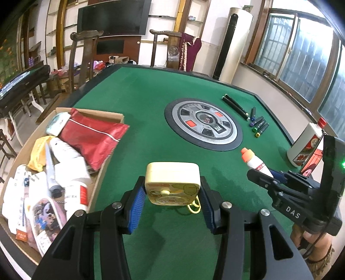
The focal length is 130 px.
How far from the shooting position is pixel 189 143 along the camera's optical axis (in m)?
0.28

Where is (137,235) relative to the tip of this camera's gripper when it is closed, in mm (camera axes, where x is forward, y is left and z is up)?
(13, 45, -87)

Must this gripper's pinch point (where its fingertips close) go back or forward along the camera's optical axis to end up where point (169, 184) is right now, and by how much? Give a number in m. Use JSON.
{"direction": "back", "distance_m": 0.032}

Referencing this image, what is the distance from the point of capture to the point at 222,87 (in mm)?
612

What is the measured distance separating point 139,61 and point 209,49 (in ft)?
4.08

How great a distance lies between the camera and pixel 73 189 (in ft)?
0.43

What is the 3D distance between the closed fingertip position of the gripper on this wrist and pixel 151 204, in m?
0.08

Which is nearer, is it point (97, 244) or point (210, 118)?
point (97, 244)

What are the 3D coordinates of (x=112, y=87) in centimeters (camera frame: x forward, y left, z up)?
(40.7, 21.3, 20.5)

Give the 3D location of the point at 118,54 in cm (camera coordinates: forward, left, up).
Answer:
(173.0, 90.6, 154.7)

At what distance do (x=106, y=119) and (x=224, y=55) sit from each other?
195.6cm

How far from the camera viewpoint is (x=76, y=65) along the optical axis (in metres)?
1.68

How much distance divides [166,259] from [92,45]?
1.01 metres

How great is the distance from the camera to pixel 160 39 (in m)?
1.64

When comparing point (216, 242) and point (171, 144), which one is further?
point (171, 144)

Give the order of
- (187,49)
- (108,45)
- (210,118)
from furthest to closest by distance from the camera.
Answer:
1. (108,45)
2. (187,49)
3. (210,118)

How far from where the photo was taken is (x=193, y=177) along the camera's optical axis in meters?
0.10

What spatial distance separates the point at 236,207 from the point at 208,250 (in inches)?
5.19

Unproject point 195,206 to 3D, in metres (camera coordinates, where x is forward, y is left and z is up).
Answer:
(0.186, -0.036, -0.094)

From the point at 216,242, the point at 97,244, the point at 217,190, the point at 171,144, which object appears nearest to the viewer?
the point at 97,244

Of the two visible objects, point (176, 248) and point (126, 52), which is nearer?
point (176, 248)

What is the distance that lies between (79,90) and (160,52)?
6.483 feet

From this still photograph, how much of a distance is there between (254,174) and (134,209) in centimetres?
16.6

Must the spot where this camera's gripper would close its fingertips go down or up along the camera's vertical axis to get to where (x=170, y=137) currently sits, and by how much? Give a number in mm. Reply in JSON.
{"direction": "up", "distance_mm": 51}

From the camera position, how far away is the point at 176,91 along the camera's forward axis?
1.478 ft

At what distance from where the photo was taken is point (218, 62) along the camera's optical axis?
160.2 centimetres

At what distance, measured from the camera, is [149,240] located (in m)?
0.14
